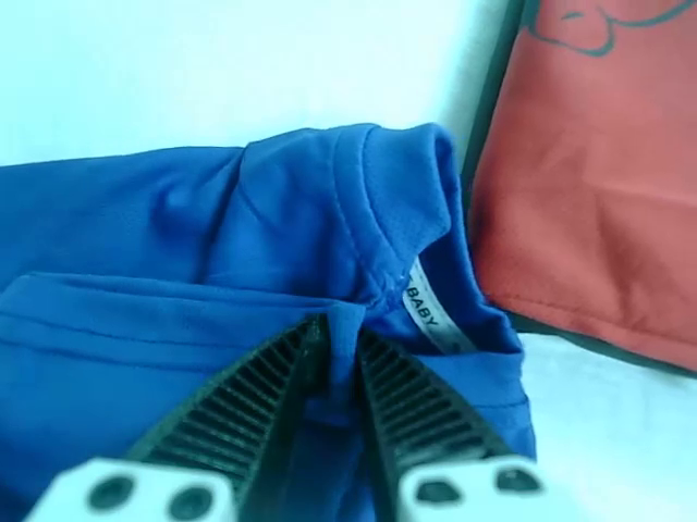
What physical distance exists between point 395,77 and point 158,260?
0.101 meters

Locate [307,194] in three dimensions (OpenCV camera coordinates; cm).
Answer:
(-1.4, -1.8, 13.2)

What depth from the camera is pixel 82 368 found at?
0.127 m

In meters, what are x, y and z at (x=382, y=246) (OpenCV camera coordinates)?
(0.006, -0.004, 0.125)

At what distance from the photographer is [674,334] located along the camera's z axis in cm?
11.7

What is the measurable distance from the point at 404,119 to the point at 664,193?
0.083 m

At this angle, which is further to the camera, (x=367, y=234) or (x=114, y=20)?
(x=114, y=20)

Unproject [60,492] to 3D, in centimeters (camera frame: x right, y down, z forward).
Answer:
(-4.2, 3.3, 6.9)

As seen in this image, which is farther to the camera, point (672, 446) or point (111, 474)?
point (672, 446)

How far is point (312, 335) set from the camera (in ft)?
0.392

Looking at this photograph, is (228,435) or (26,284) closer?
(228,435)

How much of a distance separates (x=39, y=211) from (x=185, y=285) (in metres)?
0.049

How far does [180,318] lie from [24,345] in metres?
0.040

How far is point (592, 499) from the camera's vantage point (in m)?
0.149

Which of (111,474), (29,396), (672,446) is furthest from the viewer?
(672,446)

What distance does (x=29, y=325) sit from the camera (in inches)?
5.05

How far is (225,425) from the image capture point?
90mm

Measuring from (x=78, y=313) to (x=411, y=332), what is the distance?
3.45 inches

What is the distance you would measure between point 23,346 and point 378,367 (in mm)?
93

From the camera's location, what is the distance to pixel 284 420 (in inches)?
3.99

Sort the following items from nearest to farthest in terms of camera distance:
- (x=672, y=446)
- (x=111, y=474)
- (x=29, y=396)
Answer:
(x=111, y=474) < (x=29, y=396) < (x=672, y=446)

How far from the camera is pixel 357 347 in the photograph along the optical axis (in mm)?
121

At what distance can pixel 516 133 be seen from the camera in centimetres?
13.8
